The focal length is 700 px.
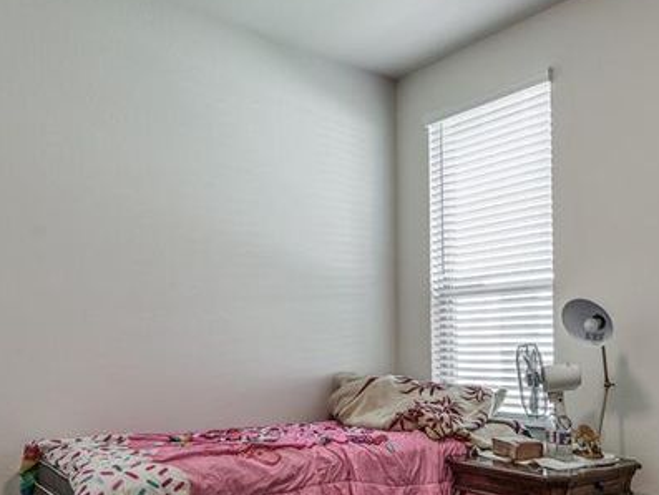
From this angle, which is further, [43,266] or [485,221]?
[485,221]

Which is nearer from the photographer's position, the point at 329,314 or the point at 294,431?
the point at 294,431

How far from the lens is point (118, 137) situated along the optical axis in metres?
3.35

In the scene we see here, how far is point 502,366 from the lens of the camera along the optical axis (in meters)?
3.50

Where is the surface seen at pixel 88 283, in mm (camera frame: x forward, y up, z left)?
(3168, -170, 1009)

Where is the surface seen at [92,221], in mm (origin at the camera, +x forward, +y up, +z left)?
(3227, 91, 1000)

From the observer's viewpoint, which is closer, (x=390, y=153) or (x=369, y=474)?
(x=369, y=474)

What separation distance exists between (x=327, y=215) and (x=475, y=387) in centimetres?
130

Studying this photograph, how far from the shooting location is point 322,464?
253cm

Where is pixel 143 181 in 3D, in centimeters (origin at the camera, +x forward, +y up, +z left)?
(339, 28, 82)

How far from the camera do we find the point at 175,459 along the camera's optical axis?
7.61 ft

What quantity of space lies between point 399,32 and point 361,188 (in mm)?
871

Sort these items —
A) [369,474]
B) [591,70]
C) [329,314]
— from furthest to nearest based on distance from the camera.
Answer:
[329,314] → [591,70] → [369,474]

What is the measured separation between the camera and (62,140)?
10.5 ft

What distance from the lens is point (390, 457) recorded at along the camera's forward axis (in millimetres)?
2726

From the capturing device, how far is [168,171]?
346 centimetres

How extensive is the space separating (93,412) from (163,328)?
18.9 inches

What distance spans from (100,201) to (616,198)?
7.39 ft

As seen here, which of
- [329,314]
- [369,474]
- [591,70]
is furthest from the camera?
[329,314]

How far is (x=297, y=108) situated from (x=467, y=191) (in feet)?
3.31

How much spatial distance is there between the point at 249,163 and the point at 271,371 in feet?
3.47

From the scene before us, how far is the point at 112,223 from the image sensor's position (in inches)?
129

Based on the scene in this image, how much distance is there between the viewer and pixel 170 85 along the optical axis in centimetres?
353
